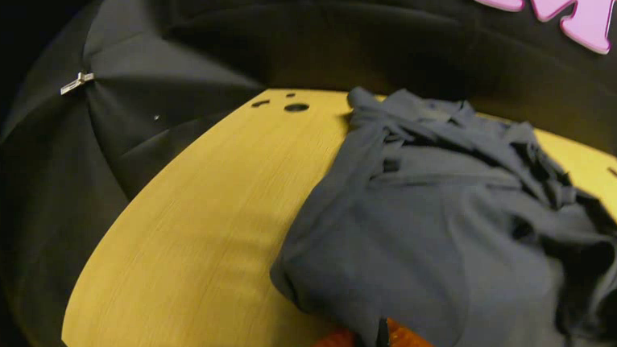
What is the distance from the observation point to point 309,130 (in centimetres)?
43.4

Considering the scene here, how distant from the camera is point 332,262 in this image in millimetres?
198

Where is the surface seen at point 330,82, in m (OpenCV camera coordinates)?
(0.042, -0.254, 0.596)

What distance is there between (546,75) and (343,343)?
0.642 m

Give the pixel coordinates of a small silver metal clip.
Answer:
(76, 83)

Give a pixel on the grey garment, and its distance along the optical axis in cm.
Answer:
[455, 237], 21.0 cm

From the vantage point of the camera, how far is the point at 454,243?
204mm

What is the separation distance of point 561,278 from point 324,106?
1.711ft

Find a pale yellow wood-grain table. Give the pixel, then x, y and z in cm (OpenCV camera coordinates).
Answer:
(197, 237), at (-12.2, 7.0, 25.1)

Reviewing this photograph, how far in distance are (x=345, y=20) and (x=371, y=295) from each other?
1.754ft

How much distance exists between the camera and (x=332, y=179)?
0.907 ft

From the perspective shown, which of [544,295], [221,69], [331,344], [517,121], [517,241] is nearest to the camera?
[331,344]

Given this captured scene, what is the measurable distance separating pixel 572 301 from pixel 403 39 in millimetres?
556

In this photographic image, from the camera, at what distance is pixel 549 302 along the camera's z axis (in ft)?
0.405

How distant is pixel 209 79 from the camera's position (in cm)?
61.1

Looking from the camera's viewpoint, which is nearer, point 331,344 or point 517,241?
point 331,344

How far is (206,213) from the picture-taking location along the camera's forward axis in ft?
0.918

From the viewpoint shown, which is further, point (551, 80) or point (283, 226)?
point (551, 80)

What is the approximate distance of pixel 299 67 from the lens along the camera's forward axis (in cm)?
57.8

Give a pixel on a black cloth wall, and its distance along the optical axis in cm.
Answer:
[197,51], 55.7 cm

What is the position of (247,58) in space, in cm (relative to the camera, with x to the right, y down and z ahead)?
(-16.9, -32.8, 57.9)
